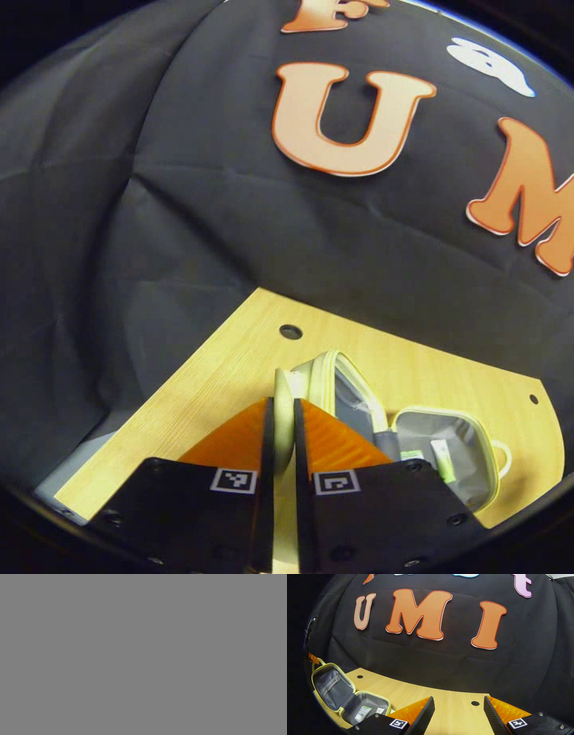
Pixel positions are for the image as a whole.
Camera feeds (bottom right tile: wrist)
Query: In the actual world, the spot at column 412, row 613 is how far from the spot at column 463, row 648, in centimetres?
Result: 36.2 centimetres
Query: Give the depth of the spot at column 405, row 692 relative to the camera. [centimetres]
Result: 60.7 centimetres
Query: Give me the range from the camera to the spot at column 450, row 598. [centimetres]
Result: 47.8 centimetres
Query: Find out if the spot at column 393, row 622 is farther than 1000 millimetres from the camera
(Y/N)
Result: N
